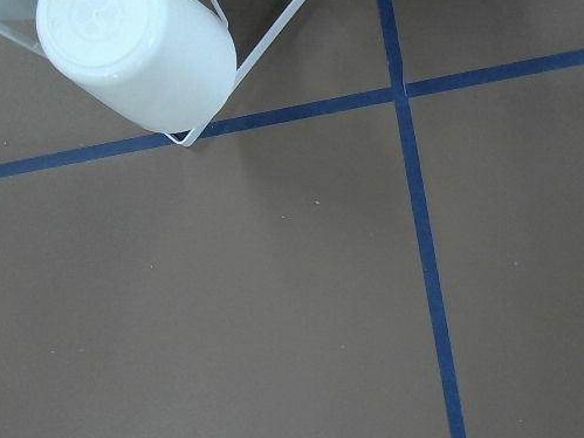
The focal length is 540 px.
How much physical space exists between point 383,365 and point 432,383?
0.03 m

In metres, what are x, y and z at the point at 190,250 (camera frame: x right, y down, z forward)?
(-0.071, 0.022, 0.386)

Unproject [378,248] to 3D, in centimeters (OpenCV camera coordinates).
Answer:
(5.8, 2.0, 36.5)

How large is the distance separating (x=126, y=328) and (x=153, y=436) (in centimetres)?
7.8

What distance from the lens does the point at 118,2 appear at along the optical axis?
0.22 meters

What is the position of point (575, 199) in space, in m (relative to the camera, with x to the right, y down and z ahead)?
(0.182, -0.012, 0.344)

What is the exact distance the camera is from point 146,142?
391mm

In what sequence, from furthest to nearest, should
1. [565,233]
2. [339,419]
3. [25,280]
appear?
[25,280] > [339,419] > [565,233]

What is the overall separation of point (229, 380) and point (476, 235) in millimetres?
195

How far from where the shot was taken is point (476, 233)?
0.35 m

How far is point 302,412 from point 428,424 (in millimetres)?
85

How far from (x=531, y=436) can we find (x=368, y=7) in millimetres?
303

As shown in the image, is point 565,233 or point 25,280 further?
point 25,280

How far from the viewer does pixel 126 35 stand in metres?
0.22

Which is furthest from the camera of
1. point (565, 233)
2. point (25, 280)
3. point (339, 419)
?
point (25, 280)

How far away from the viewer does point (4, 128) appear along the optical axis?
0.41 metres

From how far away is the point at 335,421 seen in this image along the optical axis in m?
0.37

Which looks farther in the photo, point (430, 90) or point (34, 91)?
point (34, 91)

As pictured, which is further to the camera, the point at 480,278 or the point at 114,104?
the point at 480,278

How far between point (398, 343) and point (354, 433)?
2.68 inches

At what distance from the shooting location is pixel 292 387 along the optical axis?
14.70 inches

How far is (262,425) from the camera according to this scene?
0.38 m

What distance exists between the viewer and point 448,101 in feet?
1.17
